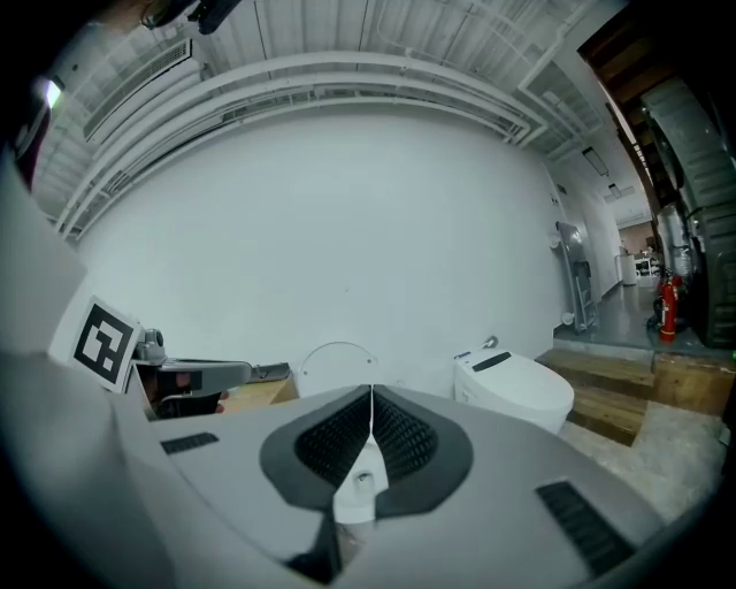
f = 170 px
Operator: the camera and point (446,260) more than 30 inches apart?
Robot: Yes.
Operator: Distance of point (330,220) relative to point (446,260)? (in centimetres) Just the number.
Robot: 75.2
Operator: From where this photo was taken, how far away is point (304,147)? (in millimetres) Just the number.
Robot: 927
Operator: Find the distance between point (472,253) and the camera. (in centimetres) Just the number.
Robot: 106.9
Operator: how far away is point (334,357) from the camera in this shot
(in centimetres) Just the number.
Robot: 70.3
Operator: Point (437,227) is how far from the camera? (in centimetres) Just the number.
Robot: 103.8
